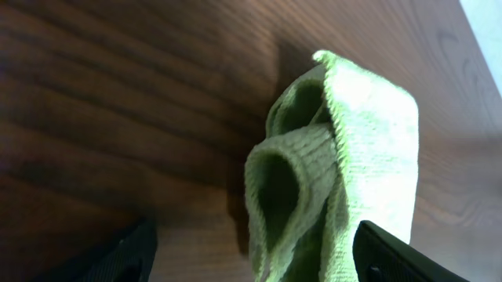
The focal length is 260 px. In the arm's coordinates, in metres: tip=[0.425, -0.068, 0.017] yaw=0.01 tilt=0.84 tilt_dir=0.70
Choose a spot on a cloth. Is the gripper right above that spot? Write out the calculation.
Cloth: pixel (332, 172)
Spot straight below the gripper: (211, 217)
Offset right in the picture ≈ 0.022 m
Offset up in the picture ≈ 0.023 m
Picture right, in the arm's axes = (cos(yaw), sin(yaw)) = (cos(0.01), sin(0.01)) = (1.000, 0.010)
Picture up, in the arm's axes = (-sin(yaw), cos(yaw)) = (-0.010, 1.000)
Move = offset right × picture right + offset up × picture up = 0.022 × (1.000, 0.010) + 0.023 × (-0.010, 1.000) = (0.022, 0.023) m
New position = tip + move = (0.425, -0.068) + (0.022, 0.023) = (0.447, -0.045) m
Length of the move = √(0.022² + 0.023²) = 0.032 m
Lined up (within 0.02 m)? 0.032 ≥ 0.02, so no
